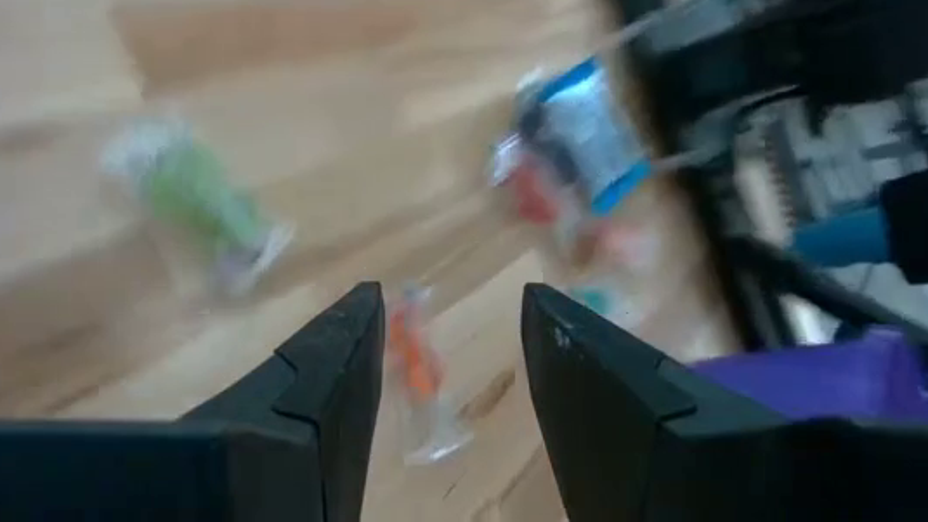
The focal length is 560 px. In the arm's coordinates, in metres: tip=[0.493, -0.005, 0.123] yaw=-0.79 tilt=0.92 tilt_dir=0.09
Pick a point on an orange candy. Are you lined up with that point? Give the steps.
Orange candy: at (413, 352)
Where the gripper would land if it went straight down: (213, 349)
Error right in the picture: about 0.092 m
Error up in the picture: about 0.003 m
Picture right, in the arm's axes = (cos(yaw), sin(yaw)) = (cos(-0.79), sin(-0.79)) = (0.704, -0.710)
Picture up, in the arm's axes = (-sin(yaw), cos(yaw)) = (0.710, 0.704)
Move = error right * picture right + error up * picture up = 0.092 * (0.704, -0.710) + 0.003 * (0.710, 0.704) = (0.067, -0.063) m
Goal = tip + move = (0.493, -0.005) + (0.067, -0.063) = (0.560, -0.068) m
Length of the move = sqrt(0.067^2 + (-0.063)^2) = 0.092 m
Lined up (within 0.02 m)? 0.092 >= 0.02, so no
